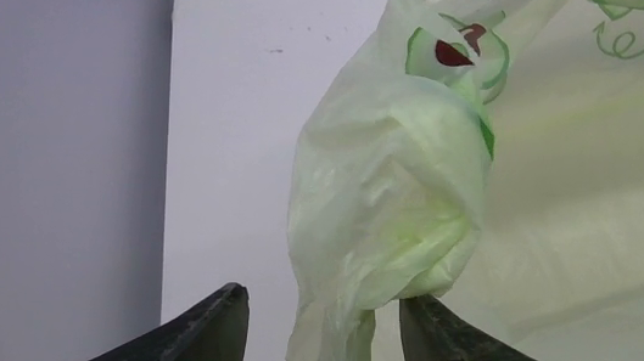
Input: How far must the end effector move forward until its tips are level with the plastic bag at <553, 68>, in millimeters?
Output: 251
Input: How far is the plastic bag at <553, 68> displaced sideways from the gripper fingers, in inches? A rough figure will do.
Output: 7 to the right
